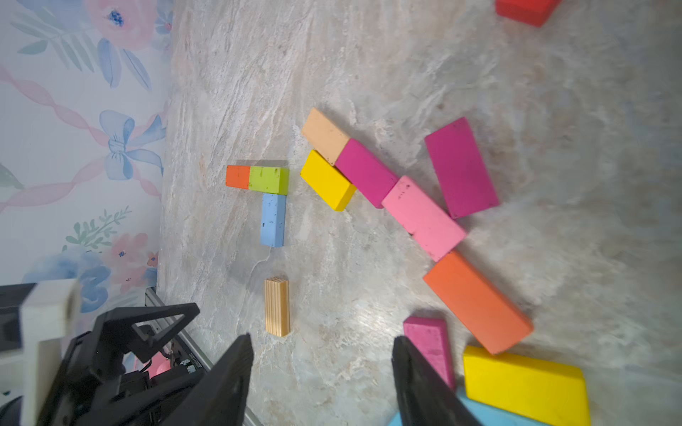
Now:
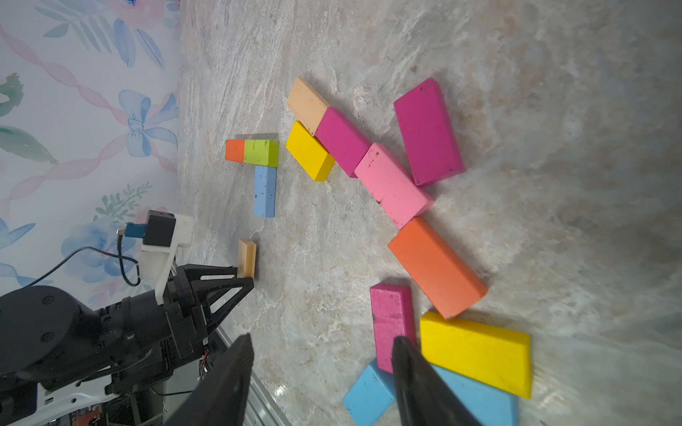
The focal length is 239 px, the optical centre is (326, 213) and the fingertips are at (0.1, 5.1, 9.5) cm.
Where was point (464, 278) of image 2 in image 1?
[511, 312]
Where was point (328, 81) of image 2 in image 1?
[346, 113]
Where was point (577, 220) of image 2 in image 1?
[619, 254]
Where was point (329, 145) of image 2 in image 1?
[351, 175]
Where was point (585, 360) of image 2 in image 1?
[640, 392]
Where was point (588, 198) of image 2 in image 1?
[628, 234]
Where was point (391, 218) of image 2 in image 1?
[425, 250]
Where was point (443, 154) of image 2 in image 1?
[481, 189]
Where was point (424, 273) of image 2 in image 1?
[465, 306]
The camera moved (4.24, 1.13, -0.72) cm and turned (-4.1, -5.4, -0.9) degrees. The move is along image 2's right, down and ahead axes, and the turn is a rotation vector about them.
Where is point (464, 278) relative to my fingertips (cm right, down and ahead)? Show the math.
In image 1: (511, 312)
Lens distortion: small
Corrected for the turn = (511, 312) rotated by (4.1, 5.4, 0.9) degrees = (542, 303)
Parallax in x = 542 - 464 = 78 px
Pixels from centre = 542 - 326 = 216 px
Depth = (focal length · move right - pixels from centre · move ahead) / parallax = (239 · 4.24 - 216 · (-0.72)) / 78 = (1013.36 - (-155.52)) / 78 = 1168.88 / 78 = 15.0 cm
Right of the camera ≈ 8.7 cm
Down from the camera ≈ 3.9 cm
Offset = (right, down, depth) - fingertips = (8.7, 3.9, 15.0) - (0.1, 5.1, 9.5) = (8.6, -1.2, 5.5) cm
Between the fingers? no
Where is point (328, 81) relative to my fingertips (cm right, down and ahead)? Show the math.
In image 1: (346, 113)
Lens distortion: small
Corrected for the turn = (346, 113) rotated by (4.1, 5.4, 0.9) degrees = (372, 91)
Parallax in x = 372 - 328 = 44 px
Pixels from centre = 372 - 326 = 46 px
Depth = (focal length · move right - pixels from centre · move ahead) / parallax = (239 · 4.24 - 46 · (-0.72)) / 44 = (1013.36 - (-33.12)) / 44 = 1046.48 / 44 = 23.8 cm
Right of the camera ≈ 0.3 cm
Down from the camera ≈ -12.2 cm
Offset = (right, down, depth) - fingertips = (0.3, -12.2, 23.8) - (0.1, 5.1, 9.5) = (0.2, -17.3, 14.3) cm
Between the fingers? no
